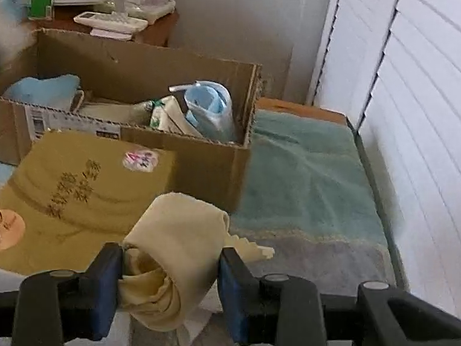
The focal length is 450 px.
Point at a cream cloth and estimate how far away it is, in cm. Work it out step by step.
Location: (174, 245)
Edge pixels: (139, 321), (225, 213)
Span in the image = sqrt((225 - 139)^2 + (321 - 213)^2) = 138 px
Real span ≈ 4.5 cm
Depth = focal length * real span / span in the image = 450 * 4.5 / 138 = 14.7 cm
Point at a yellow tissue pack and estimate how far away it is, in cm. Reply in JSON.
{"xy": [80, 191], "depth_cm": 25.2}
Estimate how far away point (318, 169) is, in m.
0.392
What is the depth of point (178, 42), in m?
1.040
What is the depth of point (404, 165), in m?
0.346
